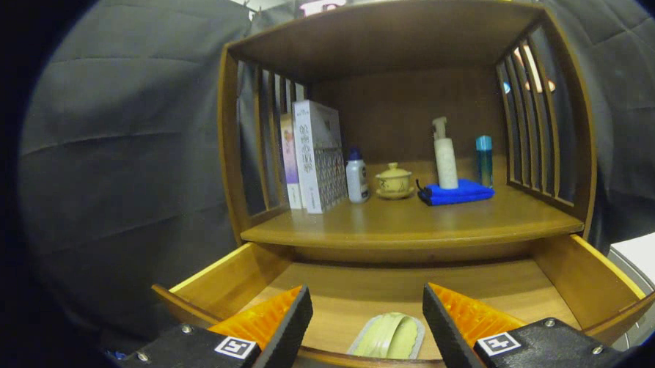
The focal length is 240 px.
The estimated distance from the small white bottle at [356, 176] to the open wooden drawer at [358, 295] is 0.277 m.
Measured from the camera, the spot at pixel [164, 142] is 0.765 m away.
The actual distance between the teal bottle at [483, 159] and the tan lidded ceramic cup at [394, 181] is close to 0.208 m.
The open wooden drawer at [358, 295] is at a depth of 0.323 m.
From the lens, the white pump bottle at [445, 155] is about 0.473 m away.
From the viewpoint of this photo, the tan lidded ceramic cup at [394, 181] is 0.485 m away.
